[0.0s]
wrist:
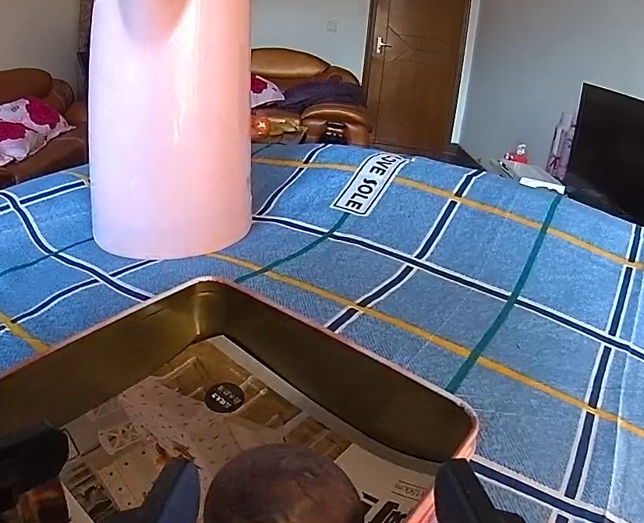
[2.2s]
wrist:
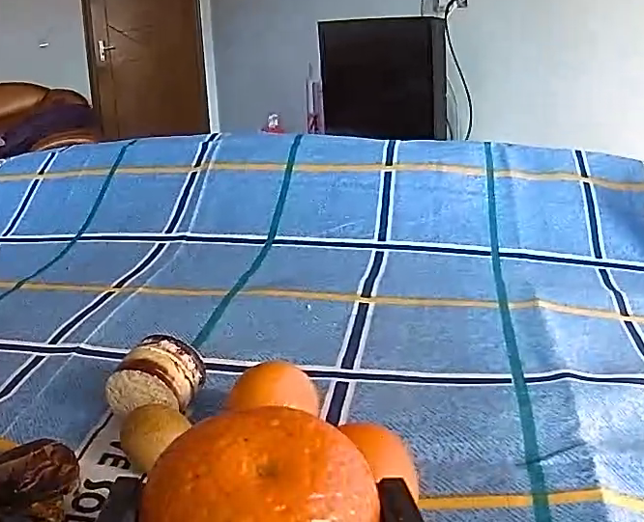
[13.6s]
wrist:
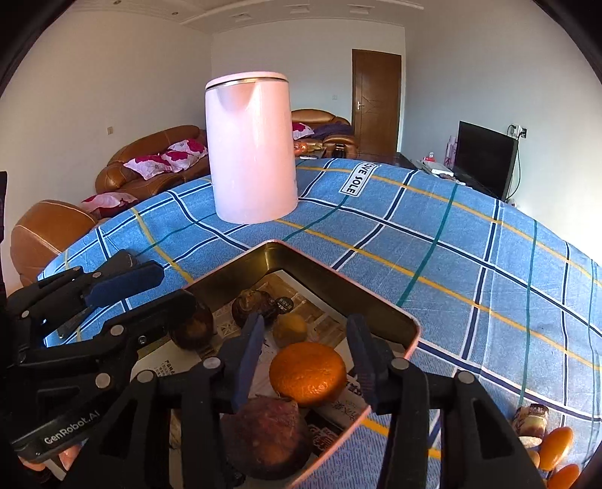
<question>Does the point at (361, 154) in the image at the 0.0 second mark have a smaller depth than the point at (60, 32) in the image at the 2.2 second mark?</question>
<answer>Yes.</answer>
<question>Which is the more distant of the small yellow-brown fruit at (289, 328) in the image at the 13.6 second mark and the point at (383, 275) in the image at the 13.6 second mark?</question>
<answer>The point at (383, 275) in the image at the 13.6 second mark.</answer>
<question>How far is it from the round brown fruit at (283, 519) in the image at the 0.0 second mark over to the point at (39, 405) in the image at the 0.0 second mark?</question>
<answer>12.3cm.</answer>
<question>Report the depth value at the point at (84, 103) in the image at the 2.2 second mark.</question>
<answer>355.9cm.</answer>
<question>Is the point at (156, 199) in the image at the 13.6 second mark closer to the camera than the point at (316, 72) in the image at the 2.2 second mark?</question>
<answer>Yes.</answer>
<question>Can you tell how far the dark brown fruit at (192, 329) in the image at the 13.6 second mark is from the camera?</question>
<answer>15.2cm.</answer>
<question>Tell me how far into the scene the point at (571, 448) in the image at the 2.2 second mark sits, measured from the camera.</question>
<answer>20.2cm.</answer>
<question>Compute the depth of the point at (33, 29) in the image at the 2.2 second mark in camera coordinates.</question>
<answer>365.9cm.</answer>
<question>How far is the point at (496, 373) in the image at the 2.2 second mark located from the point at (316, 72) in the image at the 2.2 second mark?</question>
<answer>238.4cm.</answer>
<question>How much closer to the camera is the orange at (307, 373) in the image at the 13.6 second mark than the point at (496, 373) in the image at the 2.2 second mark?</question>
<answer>14.3cm.</answer>
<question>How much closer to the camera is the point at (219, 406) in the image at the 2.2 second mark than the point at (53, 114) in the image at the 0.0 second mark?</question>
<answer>230.3cm.</answer>
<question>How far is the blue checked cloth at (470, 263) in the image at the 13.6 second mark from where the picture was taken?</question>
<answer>23.5cm.</answer>
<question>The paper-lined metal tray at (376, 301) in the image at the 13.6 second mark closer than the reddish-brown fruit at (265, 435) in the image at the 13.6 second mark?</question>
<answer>No.</answer>
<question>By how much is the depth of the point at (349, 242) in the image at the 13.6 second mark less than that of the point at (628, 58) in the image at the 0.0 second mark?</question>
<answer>138.5cm.</answer>
